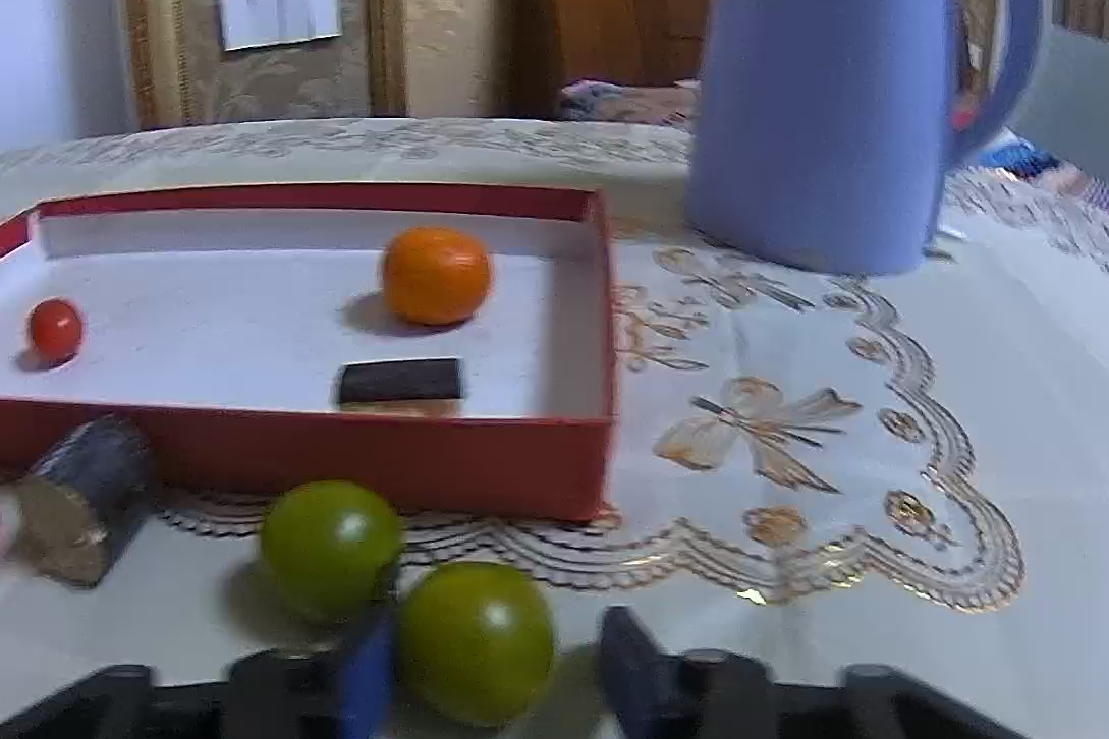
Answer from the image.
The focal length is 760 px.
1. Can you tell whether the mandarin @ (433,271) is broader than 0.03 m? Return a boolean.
true
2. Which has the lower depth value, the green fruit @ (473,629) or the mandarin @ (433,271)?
The green fruit is closer to the camera.
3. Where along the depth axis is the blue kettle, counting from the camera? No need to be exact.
0.34 m or so.
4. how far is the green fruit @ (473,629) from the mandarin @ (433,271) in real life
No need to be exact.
0.17 m or so.
